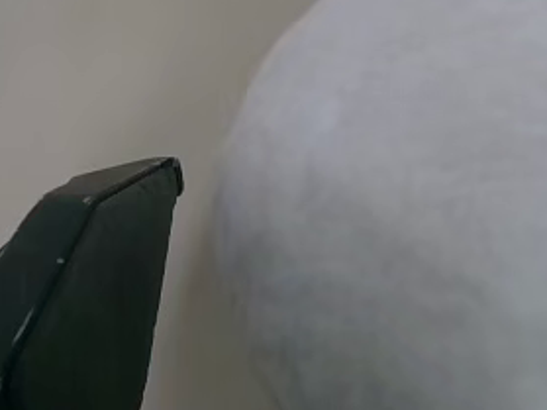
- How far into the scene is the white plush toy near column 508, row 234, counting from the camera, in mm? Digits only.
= 71
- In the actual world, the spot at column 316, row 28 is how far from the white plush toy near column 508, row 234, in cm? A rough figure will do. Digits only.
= 4
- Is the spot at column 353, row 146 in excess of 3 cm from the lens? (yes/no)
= Yes.
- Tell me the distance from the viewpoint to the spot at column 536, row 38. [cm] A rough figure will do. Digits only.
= 8
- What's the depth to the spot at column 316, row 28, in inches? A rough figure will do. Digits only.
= 4
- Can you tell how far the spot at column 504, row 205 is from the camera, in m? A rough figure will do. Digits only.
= 0.07
